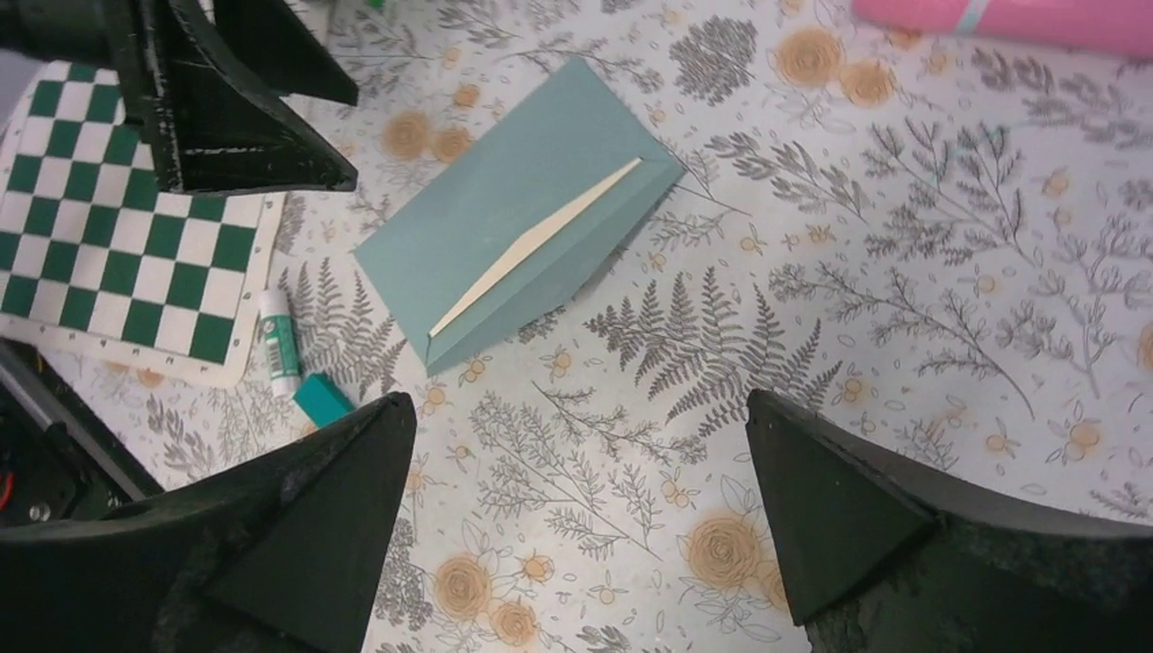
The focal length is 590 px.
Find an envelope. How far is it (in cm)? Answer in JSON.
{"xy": [570, 139], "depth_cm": 40.9}
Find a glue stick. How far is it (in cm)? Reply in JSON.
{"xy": [273, 299], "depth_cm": 44.1}
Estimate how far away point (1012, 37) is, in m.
0.336
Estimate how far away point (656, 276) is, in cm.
38.2
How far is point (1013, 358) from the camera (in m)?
0.325
